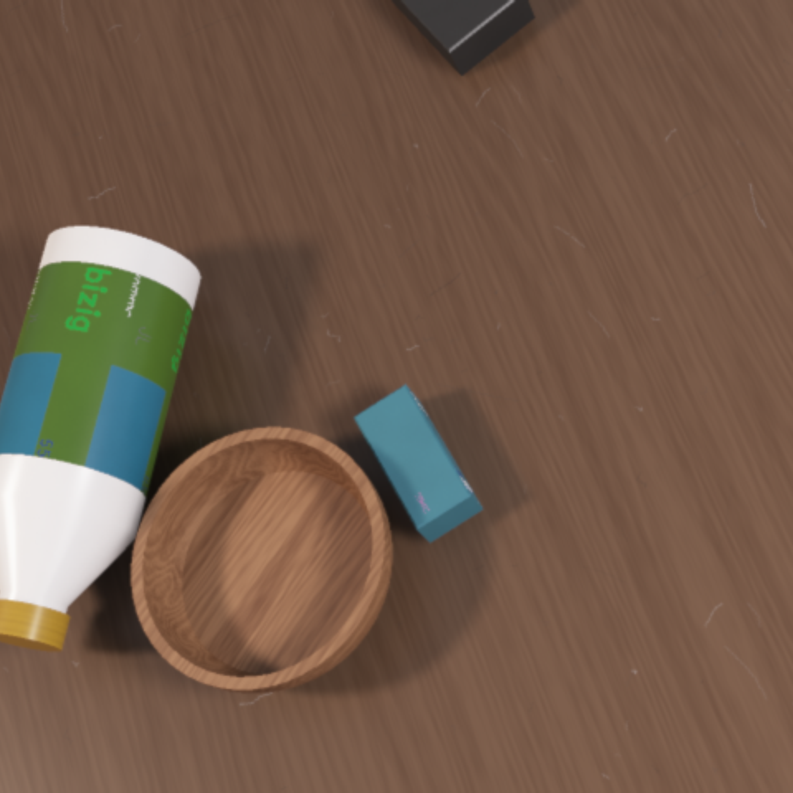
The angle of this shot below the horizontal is 62°.
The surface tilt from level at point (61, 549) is 53°.
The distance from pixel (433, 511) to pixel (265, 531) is 7.3 centimeters.
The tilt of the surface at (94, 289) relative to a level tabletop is 18°.
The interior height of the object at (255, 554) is 2.4 centimeters.
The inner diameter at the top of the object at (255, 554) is 9.1 centimeters.
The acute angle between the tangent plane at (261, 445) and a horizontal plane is 82°.
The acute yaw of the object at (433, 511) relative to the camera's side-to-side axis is 62°.
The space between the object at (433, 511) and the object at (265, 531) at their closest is 0.6 centimeters.
